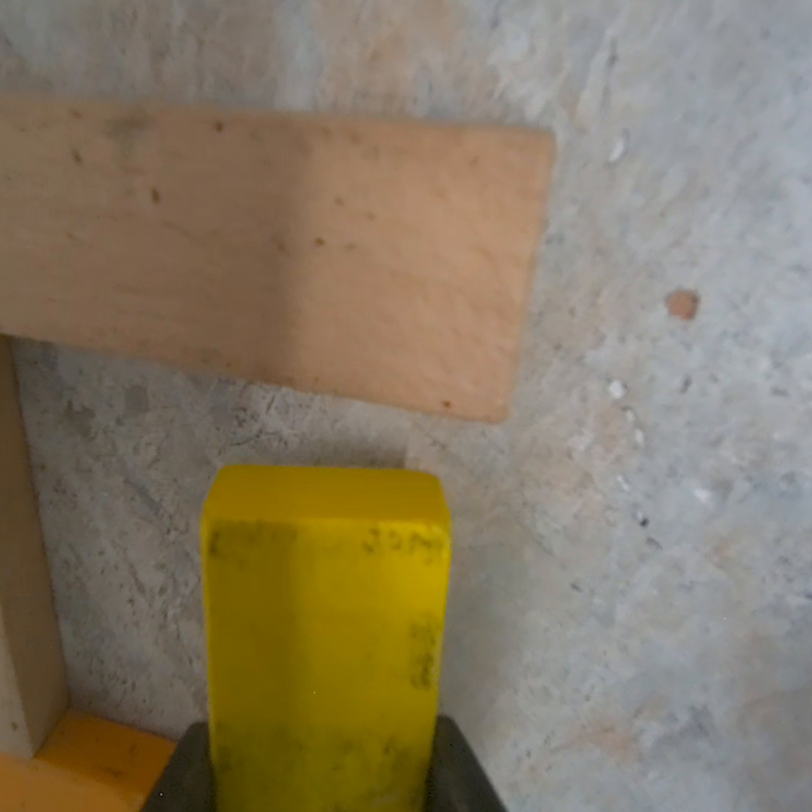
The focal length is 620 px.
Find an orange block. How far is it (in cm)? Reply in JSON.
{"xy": [64, 797], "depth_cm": 12.8}
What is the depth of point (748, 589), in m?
0.084
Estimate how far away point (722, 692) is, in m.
0.091
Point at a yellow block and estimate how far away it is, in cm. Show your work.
Pixel: (323, 544)
Endpoints: (209, 690), (437, 690)
Span in the image = 437 − 209 = 228 px
Physical span ≈ 2.8 cm
Distance = focal length × physical span / span in the image = 620 × 2.8 / 228 = 7.6 cm
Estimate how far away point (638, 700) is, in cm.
9.5
